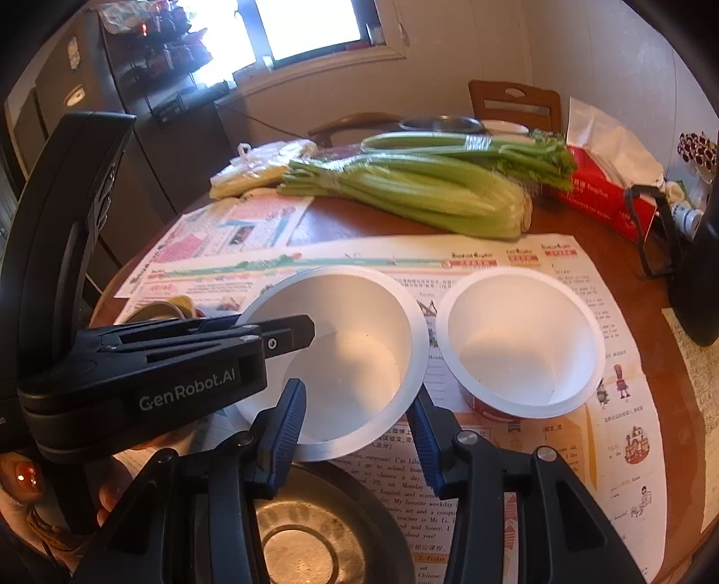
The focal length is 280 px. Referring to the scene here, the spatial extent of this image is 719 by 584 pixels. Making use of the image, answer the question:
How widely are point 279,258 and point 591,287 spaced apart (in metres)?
0.34

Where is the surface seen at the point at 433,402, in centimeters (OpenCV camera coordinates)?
(5.0, 5.8, 16.9)

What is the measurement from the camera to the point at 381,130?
104.7cm

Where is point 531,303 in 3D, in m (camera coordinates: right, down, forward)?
(0.121, -0.007, 0.162)

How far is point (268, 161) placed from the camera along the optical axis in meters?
0.47

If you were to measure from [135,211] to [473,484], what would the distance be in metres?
1.13

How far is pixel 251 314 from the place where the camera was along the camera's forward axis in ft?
0.49

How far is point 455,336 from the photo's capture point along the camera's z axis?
0.526 feet

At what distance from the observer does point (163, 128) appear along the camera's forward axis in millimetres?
653

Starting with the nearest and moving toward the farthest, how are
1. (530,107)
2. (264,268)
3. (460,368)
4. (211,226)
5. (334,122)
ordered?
(460,368) → (264,268) → (211,226) → (530,107) → (334,122)

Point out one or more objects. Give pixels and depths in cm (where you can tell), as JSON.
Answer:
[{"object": "red tissue box", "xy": [603, 193]}, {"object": "metal plate", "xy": [315, 538], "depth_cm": 12.4}]

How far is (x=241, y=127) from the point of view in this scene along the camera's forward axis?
3.446 feet

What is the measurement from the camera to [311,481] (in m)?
0.12

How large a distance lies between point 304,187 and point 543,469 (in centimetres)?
45.6

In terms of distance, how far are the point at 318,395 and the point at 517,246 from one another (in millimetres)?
245

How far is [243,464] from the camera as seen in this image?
6.6 cm

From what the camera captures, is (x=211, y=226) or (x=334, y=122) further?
(x=334, y=122)

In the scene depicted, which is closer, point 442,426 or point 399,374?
point 442,426
